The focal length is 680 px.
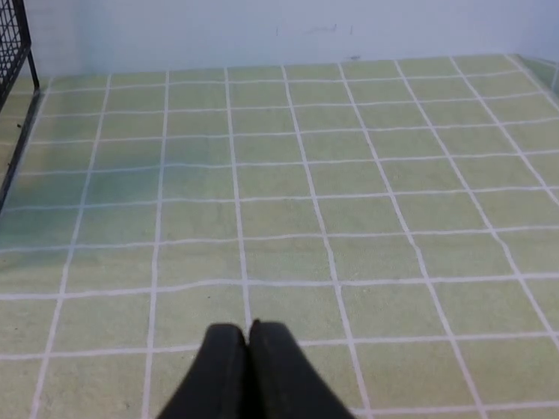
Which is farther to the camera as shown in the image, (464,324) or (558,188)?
(558,188)

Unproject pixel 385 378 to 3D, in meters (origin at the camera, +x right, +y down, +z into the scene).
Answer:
(0.049, 0.079, 0.324)

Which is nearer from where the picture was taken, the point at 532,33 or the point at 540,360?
the point at 540,360

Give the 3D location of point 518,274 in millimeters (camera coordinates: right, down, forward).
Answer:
(130, 35, 385)

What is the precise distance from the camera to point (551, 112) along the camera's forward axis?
536 mm

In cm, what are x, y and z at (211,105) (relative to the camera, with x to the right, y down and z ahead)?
(-5.4, -8.4, 53.9)

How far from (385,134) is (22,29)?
0.972 ft

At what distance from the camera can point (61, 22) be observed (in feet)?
1.820

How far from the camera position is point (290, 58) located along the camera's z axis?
60.1cm

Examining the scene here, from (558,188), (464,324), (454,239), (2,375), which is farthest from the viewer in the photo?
(558,188)

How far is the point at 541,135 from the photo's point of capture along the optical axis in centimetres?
50.8

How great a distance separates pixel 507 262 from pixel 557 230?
0.047 m

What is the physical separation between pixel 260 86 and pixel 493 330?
0.976 ft

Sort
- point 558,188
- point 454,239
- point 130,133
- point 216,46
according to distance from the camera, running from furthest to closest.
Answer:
point 216,46 > point 130,133 > point 558,188 > point 454,239

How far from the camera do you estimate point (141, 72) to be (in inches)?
23.15

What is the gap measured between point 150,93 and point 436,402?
351 mm

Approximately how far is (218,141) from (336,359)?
0.711 feet

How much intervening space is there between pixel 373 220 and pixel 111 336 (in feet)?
0.572

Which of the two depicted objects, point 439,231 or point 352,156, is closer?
point 439,231

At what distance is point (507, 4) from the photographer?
1.956ft

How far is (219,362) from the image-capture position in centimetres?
9.8

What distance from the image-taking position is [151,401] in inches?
12.16

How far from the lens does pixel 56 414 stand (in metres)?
0.301
